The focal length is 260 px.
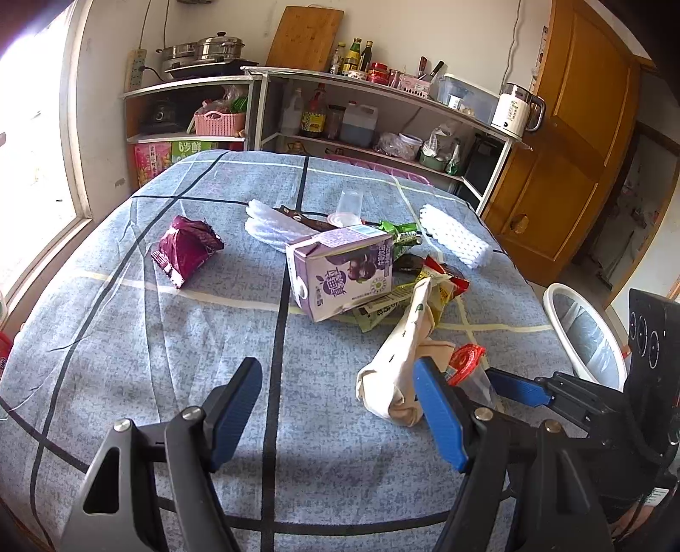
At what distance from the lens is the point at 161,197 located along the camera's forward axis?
0.276 meters

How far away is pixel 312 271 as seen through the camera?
164 mm

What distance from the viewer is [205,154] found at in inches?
16.30

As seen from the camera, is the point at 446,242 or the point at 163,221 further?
the point at 446,242

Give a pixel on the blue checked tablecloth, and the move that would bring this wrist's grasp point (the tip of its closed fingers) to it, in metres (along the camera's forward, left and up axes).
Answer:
[170, 340], offset (0.023, 0.115, 0.001)

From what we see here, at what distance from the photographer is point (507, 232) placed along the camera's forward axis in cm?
118.8

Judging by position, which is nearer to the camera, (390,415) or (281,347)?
(390,415)

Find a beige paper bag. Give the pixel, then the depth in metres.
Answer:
(403, 353), 0.132 metres

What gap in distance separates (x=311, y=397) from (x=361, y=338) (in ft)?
0.206

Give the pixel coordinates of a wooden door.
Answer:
[573,148]

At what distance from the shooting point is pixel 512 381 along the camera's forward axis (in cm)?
15.3

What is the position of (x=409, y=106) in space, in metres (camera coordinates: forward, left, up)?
(1.094, -0.389, 0.987)

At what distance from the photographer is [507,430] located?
61 millimetres

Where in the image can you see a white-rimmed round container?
(586, 336)

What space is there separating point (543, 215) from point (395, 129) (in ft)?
3.120

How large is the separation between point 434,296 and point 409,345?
8.4cm

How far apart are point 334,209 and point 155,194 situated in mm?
256

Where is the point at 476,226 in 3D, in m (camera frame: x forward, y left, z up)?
(0.406, -0.248, 0.116)

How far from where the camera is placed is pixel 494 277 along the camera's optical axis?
0.294 meters

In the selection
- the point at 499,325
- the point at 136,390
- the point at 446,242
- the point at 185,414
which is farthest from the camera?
the point at 446,242

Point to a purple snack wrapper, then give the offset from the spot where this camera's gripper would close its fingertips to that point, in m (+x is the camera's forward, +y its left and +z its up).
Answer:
(185, 248), offset (0.055, 0.123, 0.070)

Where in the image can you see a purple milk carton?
(340,271)

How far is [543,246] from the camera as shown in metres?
1.195
